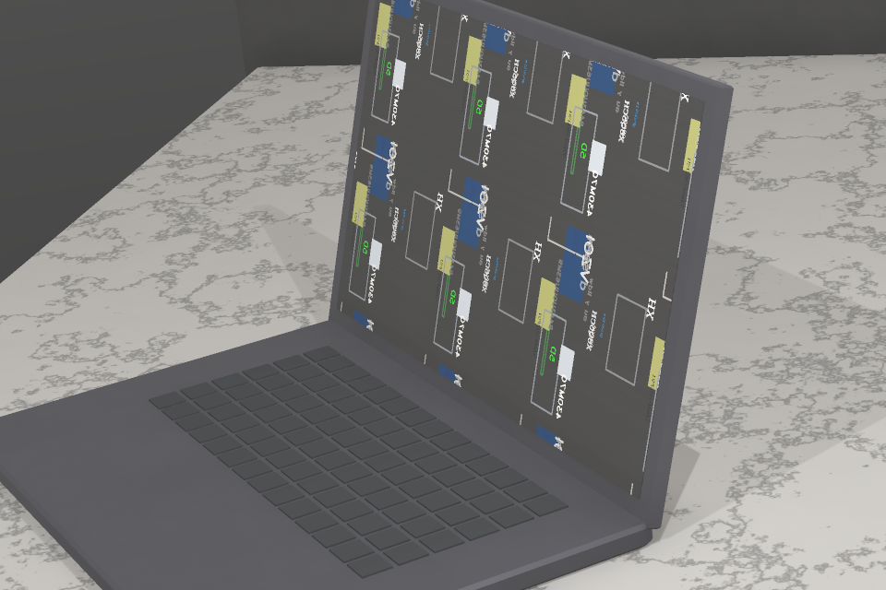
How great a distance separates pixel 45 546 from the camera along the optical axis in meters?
1.177

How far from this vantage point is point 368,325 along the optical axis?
4.417ft

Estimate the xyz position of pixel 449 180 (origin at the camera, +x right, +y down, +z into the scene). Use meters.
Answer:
(0.004, -0.061, 1.265)

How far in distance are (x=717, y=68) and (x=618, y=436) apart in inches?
29.75

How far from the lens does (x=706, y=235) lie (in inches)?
42.35

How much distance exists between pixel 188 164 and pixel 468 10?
0.534 metres

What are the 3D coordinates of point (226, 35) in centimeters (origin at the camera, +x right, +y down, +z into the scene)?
(-46.3, -55.6, 506.2)

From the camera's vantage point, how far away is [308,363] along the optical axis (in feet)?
4.359

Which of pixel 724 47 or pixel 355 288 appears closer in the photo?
pixel 355 288

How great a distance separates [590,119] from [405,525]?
0.216 metres

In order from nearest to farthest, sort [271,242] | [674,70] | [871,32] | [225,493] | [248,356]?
1. [674,70]
2. [225,493]
3. [248,356]
4. [271,242]
5. [871,32]

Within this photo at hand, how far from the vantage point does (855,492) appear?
1140mm

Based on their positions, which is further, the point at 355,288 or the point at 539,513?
the point at 355,288

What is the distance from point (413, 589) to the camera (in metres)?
1.070

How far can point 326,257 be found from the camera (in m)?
1.524

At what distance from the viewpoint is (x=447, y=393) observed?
1.269m

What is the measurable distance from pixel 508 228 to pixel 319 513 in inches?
7.08
